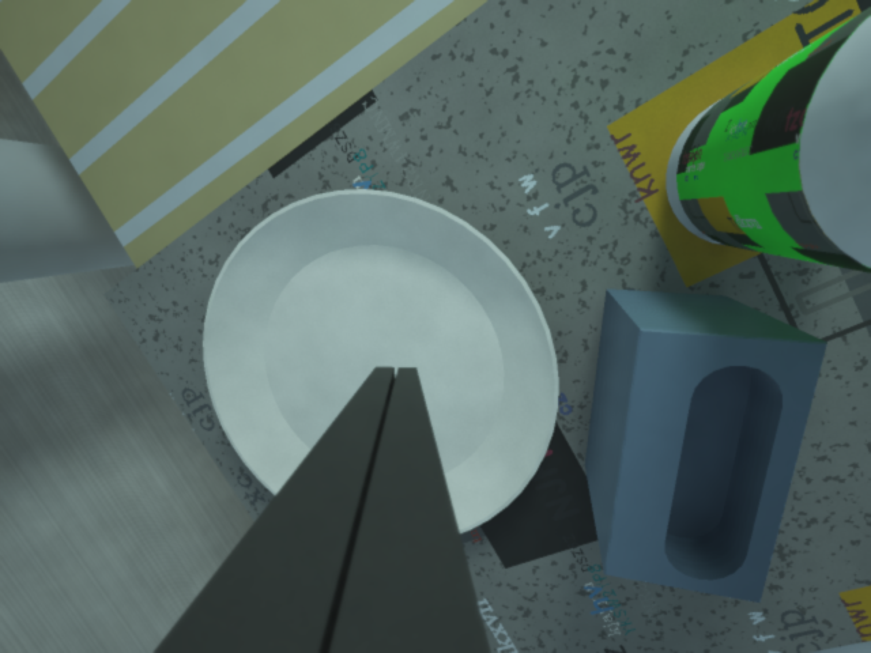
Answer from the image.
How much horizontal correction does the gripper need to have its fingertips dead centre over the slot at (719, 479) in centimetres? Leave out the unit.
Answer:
9.7
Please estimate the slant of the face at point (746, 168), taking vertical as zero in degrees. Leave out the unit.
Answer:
0
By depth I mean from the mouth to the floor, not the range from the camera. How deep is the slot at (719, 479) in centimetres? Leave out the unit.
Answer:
1.9
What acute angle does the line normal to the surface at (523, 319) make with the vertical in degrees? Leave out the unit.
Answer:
36
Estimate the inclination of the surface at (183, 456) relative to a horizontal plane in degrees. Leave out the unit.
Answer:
90
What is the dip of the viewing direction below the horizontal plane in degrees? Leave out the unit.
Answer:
71
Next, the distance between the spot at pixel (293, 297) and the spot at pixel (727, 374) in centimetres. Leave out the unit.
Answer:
18.8
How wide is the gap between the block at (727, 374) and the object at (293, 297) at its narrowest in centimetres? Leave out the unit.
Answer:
1.7
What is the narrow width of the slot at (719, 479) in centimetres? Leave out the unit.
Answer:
2.3
